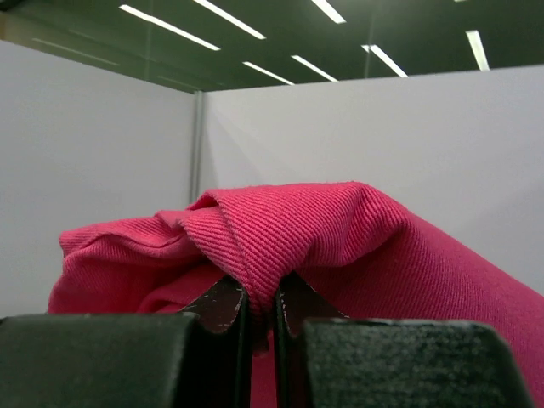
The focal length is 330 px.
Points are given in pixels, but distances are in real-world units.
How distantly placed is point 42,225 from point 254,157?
2.064ft

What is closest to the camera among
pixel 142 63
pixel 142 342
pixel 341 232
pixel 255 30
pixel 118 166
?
pixel 142 342

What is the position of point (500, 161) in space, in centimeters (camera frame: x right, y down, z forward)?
(48.0, -9.5, 69.2)

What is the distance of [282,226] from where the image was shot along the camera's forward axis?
102mm

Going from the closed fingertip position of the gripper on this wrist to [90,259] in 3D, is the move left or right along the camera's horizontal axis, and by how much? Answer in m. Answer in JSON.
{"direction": "left", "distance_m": 0.071}

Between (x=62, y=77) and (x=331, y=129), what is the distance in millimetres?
744

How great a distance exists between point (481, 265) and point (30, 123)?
1025 millimetres

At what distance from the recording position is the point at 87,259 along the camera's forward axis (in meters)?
0.137

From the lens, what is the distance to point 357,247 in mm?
122

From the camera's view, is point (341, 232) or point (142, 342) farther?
point (341, 232)

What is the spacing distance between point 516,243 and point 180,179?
1004 mm

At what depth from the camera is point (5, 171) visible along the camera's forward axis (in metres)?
0.815

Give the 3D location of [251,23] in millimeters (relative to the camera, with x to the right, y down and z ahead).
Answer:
(-175, -1549, 2791)

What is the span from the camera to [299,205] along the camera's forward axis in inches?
4.37

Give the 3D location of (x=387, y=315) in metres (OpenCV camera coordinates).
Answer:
(0.048, 0.045, 0.138)

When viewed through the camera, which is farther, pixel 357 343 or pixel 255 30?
pixel 255 30

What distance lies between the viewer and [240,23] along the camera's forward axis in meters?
2.779

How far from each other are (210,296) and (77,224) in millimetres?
1021

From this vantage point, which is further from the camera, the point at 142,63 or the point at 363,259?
the point at 142,63

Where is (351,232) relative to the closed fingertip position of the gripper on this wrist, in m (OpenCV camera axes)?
(0.033, -0.011, -0.027)

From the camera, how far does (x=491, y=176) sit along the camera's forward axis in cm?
70.2

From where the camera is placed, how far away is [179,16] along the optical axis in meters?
2.927

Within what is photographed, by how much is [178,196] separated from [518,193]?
99.6cm

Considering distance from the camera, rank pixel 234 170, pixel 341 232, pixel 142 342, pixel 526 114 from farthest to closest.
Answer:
pixel 234 170 → pixel 526 114 → pixel 341 232 → pixel 142 342

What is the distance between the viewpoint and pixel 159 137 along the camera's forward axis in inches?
44.46

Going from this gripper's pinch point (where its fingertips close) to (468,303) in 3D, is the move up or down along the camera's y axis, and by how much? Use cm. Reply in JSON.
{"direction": "down", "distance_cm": 2.0}

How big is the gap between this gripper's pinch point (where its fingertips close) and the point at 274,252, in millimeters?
52
